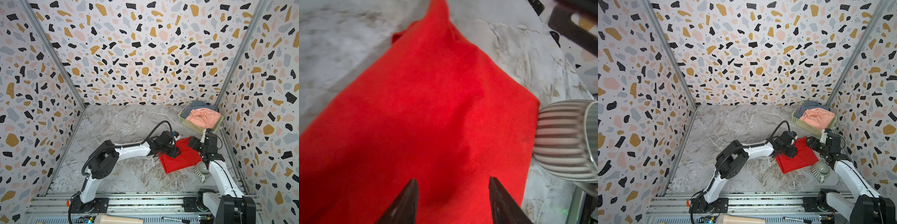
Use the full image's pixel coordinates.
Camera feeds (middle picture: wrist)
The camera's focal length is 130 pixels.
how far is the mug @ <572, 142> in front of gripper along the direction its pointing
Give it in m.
0.058

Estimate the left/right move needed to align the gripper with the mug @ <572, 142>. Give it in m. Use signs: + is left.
-0.135

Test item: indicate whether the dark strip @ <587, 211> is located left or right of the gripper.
right

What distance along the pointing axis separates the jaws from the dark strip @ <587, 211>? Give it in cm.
6.7

